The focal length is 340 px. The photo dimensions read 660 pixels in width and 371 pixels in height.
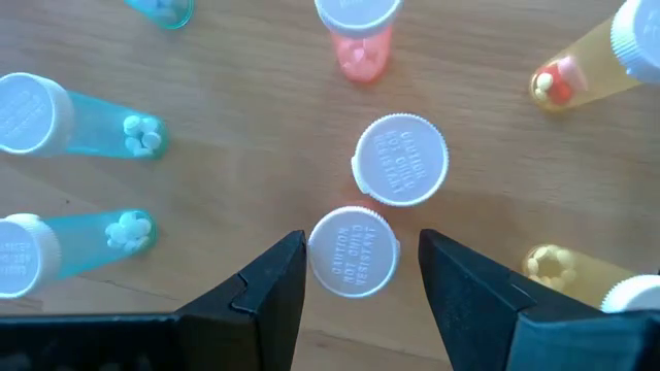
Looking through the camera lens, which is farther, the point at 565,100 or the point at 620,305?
the point at 565,100

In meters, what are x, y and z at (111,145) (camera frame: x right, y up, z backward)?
(-0.096, 0.017, -0.140)

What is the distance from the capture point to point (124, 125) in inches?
5.78

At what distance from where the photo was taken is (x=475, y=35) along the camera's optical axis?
0.150m

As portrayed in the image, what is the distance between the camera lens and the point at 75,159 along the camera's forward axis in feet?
0.567

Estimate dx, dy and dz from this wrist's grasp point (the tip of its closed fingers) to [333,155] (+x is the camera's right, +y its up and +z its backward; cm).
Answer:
(-1.2, 3.3, -4.9)

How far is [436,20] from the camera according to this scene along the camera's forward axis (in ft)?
0.494

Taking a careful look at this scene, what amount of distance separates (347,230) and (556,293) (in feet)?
0.169

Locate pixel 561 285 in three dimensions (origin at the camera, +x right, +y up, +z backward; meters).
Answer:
(0.098, -0.044, -0.144)

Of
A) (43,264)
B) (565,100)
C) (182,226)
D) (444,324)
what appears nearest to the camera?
(444,324)

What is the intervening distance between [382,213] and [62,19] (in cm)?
19.3

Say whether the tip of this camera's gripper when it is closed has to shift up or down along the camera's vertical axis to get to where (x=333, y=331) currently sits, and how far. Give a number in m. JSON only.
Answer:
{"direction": "down", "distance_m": 0.051}

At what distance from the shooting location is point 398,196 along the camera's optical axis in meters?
0.094

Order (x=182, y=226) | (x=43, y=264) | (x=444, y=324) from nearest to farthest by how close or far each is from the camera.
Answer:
(x=444, y=324) < (x=43, y=264) < (x=182, y=226)

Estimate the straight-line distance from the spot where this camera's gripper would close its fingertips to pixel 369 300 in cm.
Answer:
6.0

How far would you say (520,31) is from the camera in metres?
0.148

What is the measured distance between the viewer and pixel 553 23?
0.146 m

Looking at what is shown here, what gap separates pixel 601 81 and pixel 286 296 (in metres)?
0.125

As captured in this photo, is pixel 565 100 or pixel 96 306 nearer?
pixel 565 100

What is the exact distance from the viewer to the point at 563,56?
134 millimetres

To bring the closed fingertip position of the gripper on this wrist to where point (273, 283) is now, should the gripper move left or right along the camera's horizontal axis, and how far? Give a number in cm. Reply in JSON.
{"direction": "left", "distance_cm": 2.4}

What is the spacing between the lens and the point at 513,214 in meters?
0.150

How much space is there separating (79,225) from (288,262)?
0.333ft

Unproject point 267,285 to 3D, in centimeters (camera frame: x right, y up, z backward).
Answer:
(-1.4, -2.0, -6.8)

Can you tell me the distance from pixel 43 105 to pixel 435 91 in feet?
0.483

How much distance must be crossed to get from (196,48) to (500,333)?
17.2 cm

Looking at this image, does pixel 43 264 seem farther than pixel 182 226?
No
